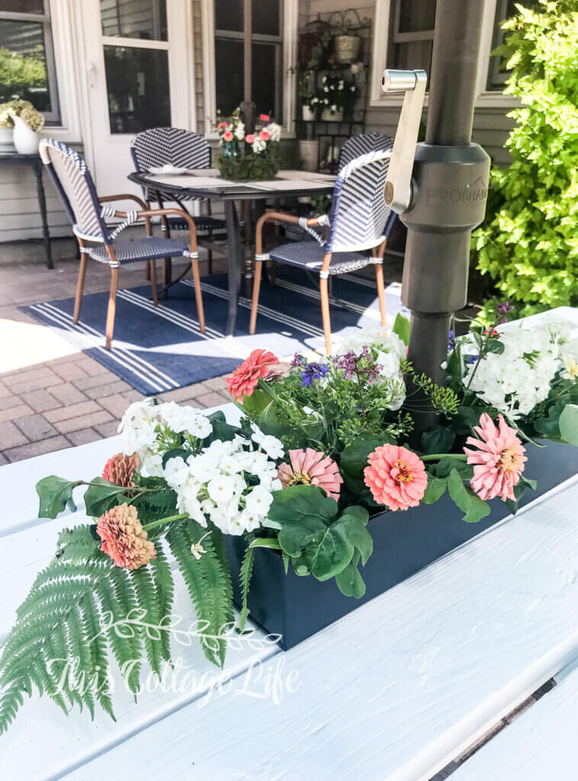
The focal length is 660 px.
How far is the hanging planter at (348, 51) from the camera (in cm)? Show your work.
Edge pixels: (347, 35), (347, 64)
Actual size ~ 26.3 cm
Size in the image = 64 - 35 = 29 px
Distance = focal length * actual size / size in the image = 660 * 26.3 / 29 = 598.6 cm
